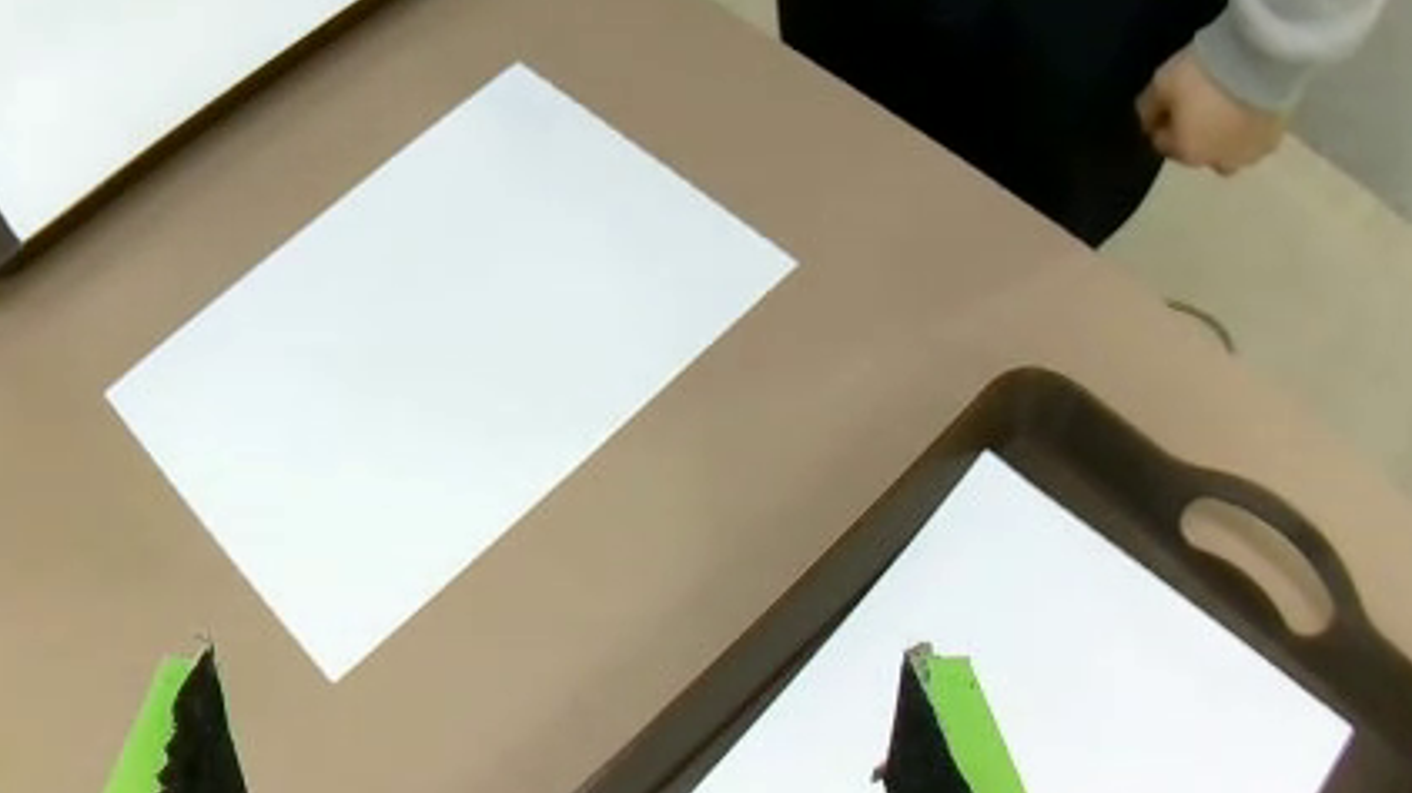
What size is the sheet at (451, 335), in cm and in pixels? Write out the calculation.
Actual size ≈ 29.3 cm
Edge pixels: (218, 539), (655, 159)
Size in the image = √((655 - 218)² + (539 - 159)²) = 579 px
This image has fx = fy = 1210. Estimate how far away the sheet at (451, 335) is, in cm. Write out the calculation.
Depth = focal length × actual size / size in the image = 1210 × 29.3 / 579 = 61.2 cm
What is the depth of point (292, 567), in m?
0.538
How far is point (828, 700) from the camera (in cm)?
46.5
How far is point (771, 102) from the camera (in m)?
0.638
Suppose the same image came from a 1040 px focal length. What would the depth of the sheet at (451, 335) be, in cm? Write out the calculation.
Depth = focal length × actual size / size in the image = 1040 × 29.3 / 579 = 52.6 cm
